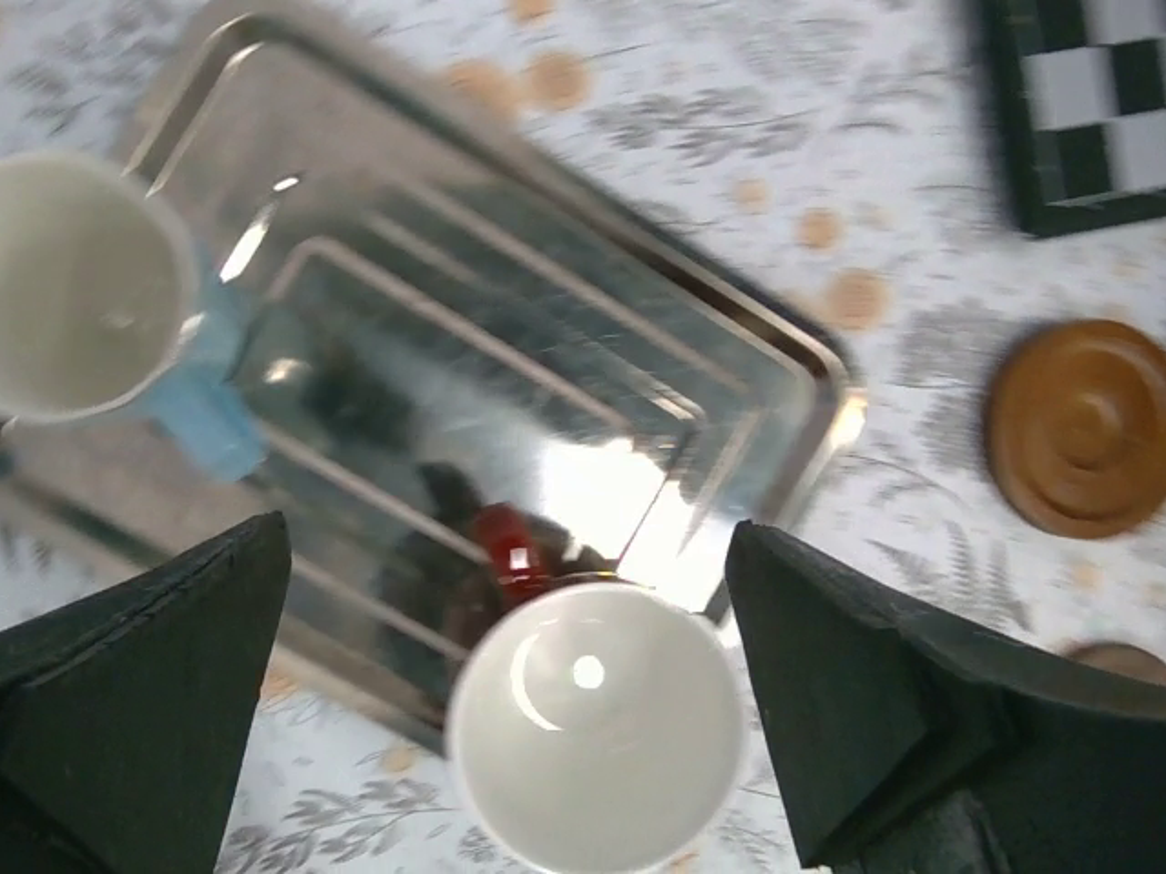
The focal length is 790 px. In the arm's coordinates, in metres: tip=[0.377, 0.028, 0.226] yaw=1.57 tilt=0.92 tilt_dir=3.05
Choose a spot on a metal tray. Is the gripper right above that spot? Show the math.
Metal tray: pixel (509, 354)
Where the gripper would land: (466, 504)
Gap right in the image ≈ 0.020 m
Gap up in the image ≈ 0.069 m
Image right, in the arm's axes = (cos(yaw), sin(yaw)) = (cos(1.57), sin(1.57)) = (0.001, 1.000)
Image up, in the arm's axes = (-sin(yaw), cos(yaw)) = (-1.000, 0.001)
Move = gap right * image right + gap up * image up = 0.020 * (0.001, 1.000) + 0.069 * (-1.000, 0.001) = (-0.069, 0.020) m
New position = tip + move = (0.377, 0.028) + (-0.069, 0.020) = (0.308, 0.048) m
Length of the move = sqrt((-0.069)^2 + 0.020^2) = 0.072 m
Lined up (within 0.02 m)? 0.072 >= 0.02, so no
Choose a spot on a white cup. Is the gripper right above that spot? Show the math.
White cup: pixel (594, 709)
Where the gripper would land: (466, 504)
Gap right in the image ≈ 0.056 m
Gap up in the image ≈ -0.089 m
Image right, in the arm's axes = (cos(yaw), sin(yaw)) = (cos(1.57), sin(1.57)) = (0.001, 1.000)
Image up, in the arm's axes = (-sin(yaw), cos(yaw)) = (-1.000, 0.001)
Move = gap right * image right + gap up * image up = 0.056 * (0.001, 1.000) + (-0.089) * (-1.000, 0.001) = (0.089, 0.056) m
New position = tip + move = (0.377, 0.028) + (0.089, 0.056) = (0.466, 0.084) m
Length of the move = sqrt(0.089^2 + 0.056^2) = 0.105 m
Lined up (within 0.02 m)? 0.105 >= 0.02, so no
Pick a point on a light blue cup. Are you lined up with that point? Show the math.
Light blue cup: pixel (64, 263)
Where the gripper would land: (466, 504)
Gap right in the image ≈ -0.138 m
Gap up in the image ≈ 0.085 m
Image right, in the arm's axes = (cos(yaw), sin(yaw)) = (cos(1.57), sin(1.57)) = (0.001, 1.000)
Image up, in the arm's axes = (-sin(yaw), cos(yaw)) = (-1.000, 0.001)
Move = gap right * image right + gap up * image up = -0.138 * (0.001, 1.000) + 0.085 * (-1.000, 0.001) = (-0.085, -0.138) m
New position = tip + move = (0.377, 0.028) + (-0.085, -0.138) = (0.292, -0.110) m
Length of the move = sqrt((-0.085)^2 + (-0.138)^2) = 0.162 m
Lined up (within 0.02 m)? 0.162 >= 0.02, so no
